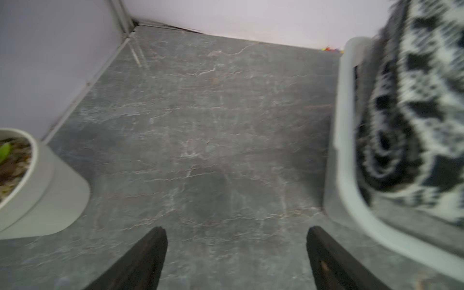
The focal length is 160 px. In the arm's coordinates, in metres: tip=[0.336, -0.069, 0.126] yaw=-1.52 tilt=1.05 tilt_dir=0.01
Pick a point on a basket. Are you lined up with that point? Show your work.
Basket: at (339, 140)
Where the gripper would land if lowered straight down: (227, 246)
Error right in the picture ~ 0.097 m
Error up in the picture ~ 0.071 m
Picture right, in the arm's axes = (cos(yaw), sin(yaw)) = (cos(-1.52), sin(-1.52)) = (0.051, -0.999)
Picture up, in the arm's axes = (-sin(yaw), cos(yaw)) = (0.999, 0.051)
Move = error right * picture right + error up * picture up = 0.097 * (0.051, -0.999) + 0.071 * (0.999, 0.051) = (0.076, -0.093) m
Target = tip + move = (0.336, -0.069) + (0.076, -0.093) = (0.412, -0.162) m
Distance to move = sqrt(0.076**2 + (-0.093)**2) = 0.120 m
Lined up (within 0.02 m)? 0.120 >= 0.02, so no
